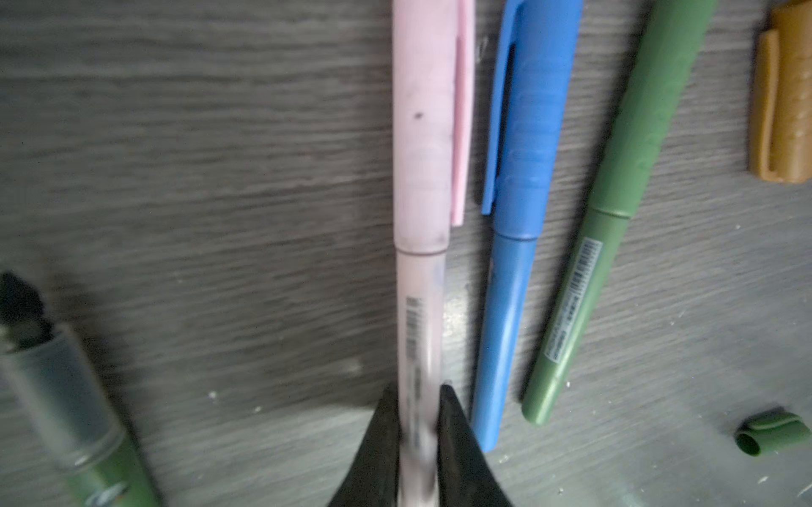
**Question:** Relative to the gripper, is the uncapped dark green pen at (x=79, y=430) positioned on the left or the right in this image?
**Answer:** left

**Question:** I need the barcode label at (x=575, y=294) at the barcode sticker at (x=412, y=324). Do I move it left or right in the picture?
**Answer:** left

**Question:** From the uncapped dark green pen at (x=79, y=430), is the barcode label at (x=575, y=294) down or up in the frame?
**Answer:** up

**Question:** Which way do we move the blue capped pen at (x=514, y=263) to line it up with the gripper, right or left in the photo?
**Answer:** left

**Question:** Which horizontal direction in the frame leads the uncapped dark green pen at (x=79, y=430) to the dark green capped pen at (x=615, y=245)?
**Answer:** right

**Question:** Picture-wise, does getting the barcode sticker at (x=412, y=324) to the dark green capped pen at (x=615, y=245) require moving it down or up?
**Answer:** up

